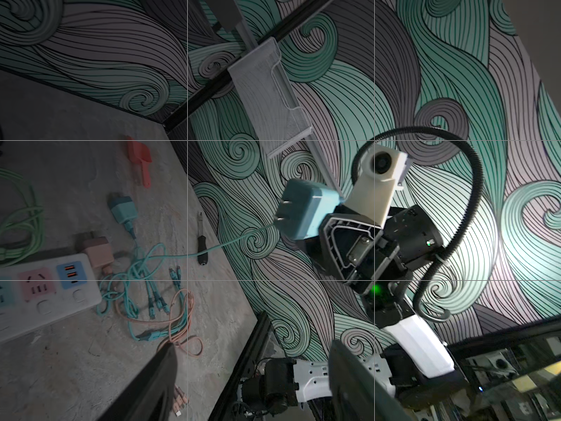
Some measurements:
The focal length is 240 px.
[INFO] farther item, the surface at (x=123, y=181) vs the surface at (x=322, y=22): the surface at (x=322, y=22)
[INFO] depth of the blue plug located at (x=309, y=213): 0.183 metres
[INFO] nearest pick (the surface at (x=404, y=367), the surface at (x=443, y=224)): the surface at (x=404, y=367)
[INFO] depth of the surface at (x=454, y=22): 0.670 metres
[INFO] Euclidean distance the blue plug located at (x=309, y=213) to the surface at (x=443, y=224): 0.703 metres
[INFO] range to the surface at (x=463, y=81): 0.682 metres
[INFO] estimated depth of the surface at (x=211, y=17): 0.569 metres
